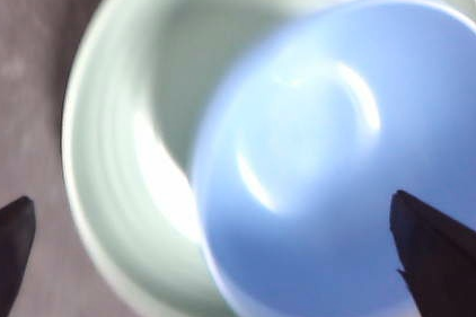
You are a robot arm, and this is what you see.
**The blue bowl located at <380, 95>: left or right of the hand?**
right

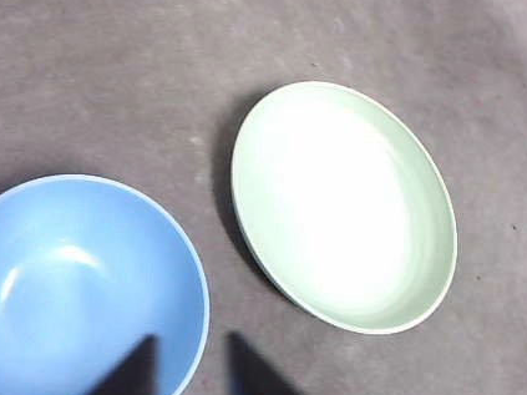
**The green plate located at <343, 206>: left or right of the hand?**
right

